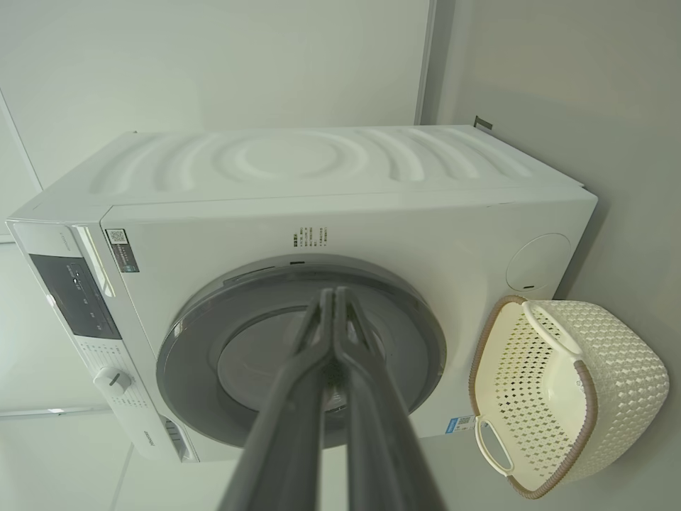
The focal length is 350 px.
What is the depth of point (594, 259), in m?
0.53
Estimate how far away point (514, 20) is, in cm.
68.6
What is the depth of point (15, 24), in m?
0.77
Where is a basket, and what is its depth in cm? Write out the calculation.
Position in the image: (567, 382)
Edges: (483, 455), (618, 320)
Apparent span = √((618 - 483)² + (455 - 320)²) = 191 px
True span ≈ 30.4 cm
Distance from the camera = focal length · true span / apparent span = 350 · 30.4 / 191 = 55.7 cm
